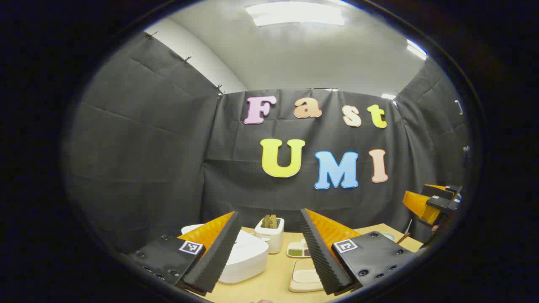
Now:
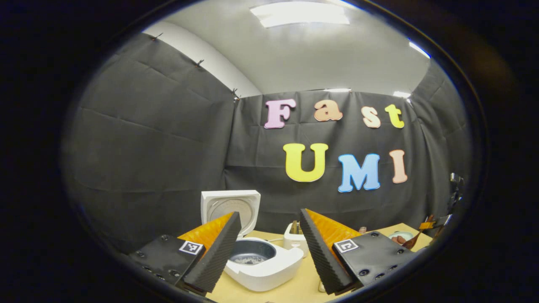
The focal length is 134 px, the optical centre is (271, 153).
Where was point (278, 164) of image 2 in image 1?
[255, 159]
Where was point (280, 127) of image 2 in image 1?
[259, 122]
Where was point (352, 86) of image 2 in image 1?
[338, 86]
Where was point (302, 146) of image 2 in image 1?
[279, 142]
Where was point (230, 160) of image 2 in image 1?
[209, 154]
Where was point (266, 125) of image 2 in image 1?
[246, 121]
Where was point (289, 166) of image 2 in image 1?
[265, 161]
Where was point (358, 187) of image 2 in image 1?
[335, 185]
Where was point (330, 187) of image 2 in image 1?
[306, 183]
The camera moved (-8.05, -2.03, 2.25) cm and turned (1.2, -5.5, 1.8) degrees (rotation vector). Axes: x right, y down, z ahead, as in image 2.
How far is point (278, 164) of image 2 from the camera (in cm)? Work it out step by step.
In image 1: (255, 159)
Lens distortion: small
Without the rotation = (255, 159) rotated by (-1.2, 5.5, -1.8) degrees = (268, 162)
Shift in x = 268 − 278 = -10 px
Pixels from centre = 268 − 271 = -3 px
Depth = (focal length × move right − pixels from centre × move ahead) ÷ shift = (134 × (-8.05) − (-3) × 2.25) ÷ (-10) = (-1078.7 − (-6.75)) ÷ (-10) = -1071.95 ÷ (-10) = 107.2 cm
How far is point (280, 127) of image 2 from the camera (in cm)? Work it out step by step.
In image 1: (259, 122)
Lens distortion: small
Without the rotation = (259, 122) rotated by (-1.2, 5.5, -1.8) degrees = (271, 125)
Shift in x = 271 − 280 = -9 px, too small to triangulate
Depth by eye ≈ 117.4 cm
